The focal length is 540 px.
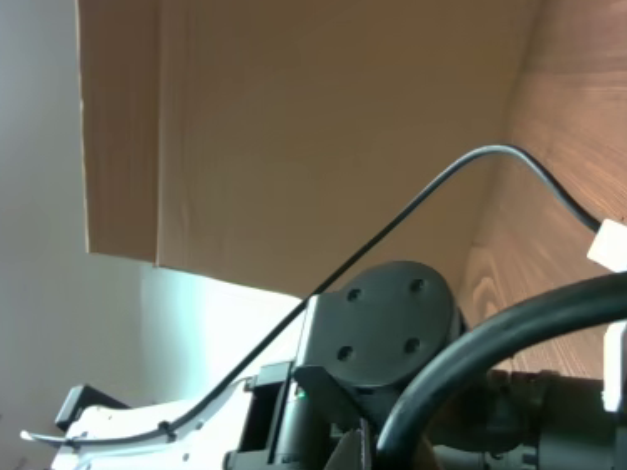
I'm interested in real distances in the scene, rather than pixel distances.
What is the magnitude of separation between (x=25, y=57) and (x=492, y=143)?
211.6 cm

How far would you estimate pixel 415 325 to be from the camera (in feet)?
0.64

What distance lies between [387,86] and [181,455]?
2.415ft

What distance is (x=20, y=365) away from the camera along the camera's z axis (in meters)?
2.86

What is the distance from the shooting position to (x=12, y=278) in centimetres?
270.1

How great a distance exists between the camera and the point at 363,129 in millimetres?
948

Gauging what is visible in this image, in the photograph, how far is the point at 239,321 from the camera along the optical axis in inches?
103.12

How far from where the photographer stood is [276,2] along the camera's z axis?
35.38 inches

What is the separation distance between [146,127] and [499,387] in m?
0.93

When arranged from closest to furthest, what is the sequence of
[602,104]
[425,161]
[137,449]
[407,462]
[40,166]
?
[407,462], [137,449], [602,104], [425,161], [40,166]

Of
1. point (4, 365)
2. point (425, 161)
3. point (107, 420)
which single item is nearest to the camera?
point (107, 420)

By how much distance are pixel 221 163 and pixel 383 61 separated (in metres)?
0.35

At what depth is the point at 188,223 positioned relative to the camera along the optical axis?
1.09 m

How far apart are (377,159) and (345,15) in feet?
0.79

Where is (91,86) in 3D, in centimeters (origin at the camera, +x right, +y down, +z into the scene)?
(-38.8, -26.3, 103.3)

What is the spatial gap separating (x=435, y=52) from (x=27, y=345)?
8.645 ft

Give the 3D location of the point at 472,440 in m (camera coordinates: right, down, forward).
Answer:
(0.067, 0.087, 0.220)

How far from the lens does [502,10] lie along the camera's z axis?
0.84m

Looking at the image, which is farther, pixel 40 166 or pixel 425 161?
pixel 40 166

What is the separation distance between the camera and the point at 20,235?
2.63m

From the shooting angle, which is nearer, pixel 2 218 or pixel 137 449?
pixel 137 449

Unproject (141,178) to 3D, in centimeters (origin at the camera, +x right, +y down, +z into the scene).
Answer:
(-31.8, -10.6, 108.0)

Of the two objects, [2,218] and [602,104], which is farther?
[2,218]
